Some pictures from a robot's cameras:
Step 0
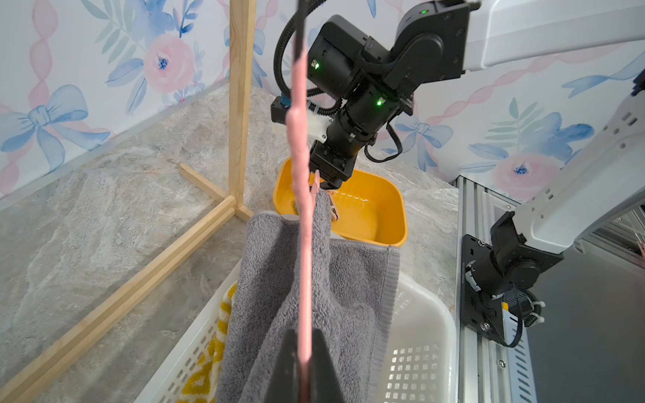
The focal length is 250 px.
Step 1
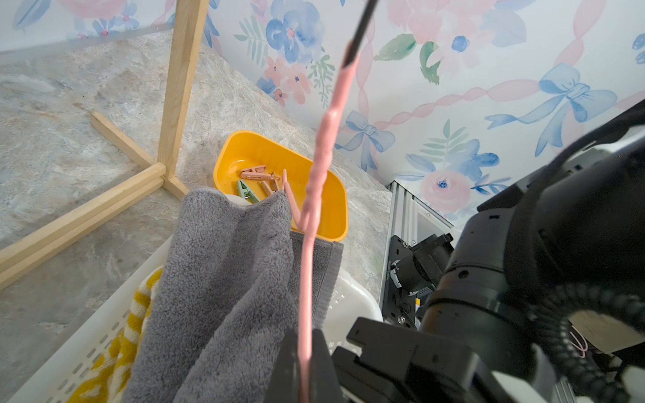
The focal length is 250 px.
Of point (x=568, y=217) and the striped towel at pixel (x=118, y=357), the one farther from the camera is the striped towel at pixel (x=118, y=357).
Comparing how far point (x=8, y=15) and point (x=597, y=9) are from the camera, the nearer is point (x=8, y=15).
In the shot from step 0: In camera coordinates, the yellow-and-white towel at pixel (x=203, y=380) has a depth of 23.4 cm.
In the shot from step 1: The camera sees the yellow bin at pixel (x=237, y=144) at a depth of 44.3 cm.
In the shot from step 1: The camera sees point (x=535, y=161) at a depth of 64.5 cm.
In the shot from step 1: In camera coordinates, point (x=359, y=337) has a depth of 12.0 cm.
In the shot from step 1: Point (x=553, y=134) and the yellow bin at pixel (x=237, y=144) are 69.1 cm apart.
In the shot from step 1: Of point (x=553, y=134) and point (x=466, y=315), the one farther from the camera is point (x=553, y=134).
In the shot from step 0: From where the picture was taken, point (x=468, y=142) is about 67.8 cm away.
